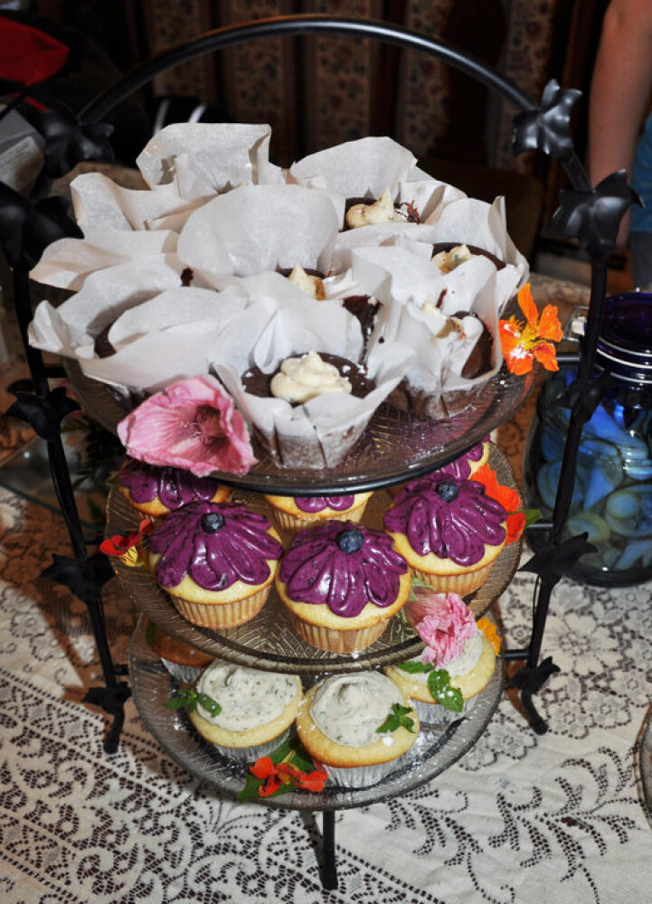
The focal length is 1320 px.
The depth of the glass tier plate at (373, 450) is 65.6 cm.
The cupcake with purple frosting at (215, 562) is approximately 7.0 cm in width.
